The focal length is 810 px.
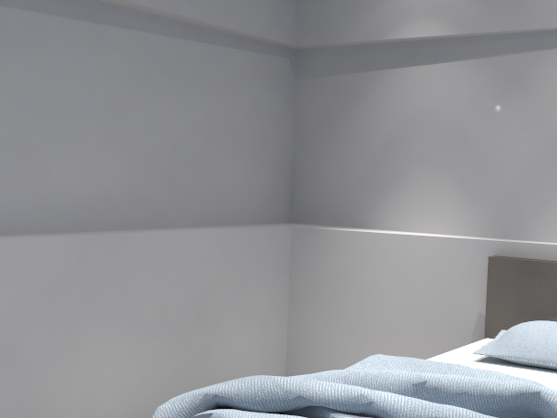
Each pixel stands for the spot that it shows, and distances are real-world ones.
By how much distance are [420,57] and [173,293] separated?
189cm

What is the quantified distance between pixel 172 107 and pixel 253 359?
1.47 meters

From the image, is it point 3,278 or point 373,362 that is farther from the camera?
point 3,278

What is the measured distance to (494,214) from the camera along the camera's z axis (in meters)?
4.27

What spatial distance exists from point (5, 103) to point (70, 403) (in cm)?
134

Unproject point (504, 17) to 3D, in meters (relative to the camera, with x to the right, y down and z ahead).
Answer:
(1.19, -1.01, 4.14)

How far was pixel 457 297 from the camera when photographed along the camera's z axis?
4.24 meters

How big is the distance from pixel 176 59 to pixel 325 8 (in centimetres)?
106

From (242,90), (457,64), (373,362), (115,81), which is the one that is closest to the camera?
(373,362)

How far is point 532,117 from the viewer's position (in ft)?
13.5

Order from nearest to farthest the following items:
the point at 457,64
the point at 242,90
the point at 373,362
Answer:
the point at 373,362 → the point at 457,64 → the point at 242,90

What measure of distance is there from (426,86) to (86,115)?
1.87 meters

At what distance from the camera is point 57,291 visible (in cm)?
364

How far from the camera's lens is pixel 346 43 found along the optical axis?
4.76 m

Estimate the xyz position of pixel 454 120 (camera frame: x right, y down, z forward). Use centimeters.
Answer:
(98, -49, 441)

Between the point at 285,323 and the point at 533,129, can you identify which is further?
the point at 285,323

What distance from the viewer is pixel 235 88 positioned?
4.67 metres

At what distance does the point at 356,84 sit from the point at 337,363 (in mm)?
1633

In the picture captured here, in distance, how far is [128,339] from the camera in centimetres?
394

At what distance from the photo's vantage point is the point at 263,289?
463cm

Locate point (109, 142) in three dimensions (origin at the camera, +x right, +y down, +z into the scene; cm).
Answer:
(-81, -32, 399)

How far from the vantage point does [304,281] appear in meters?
4.73

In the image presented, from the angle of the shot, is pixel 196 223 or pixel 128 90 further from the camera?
pixel 196 223
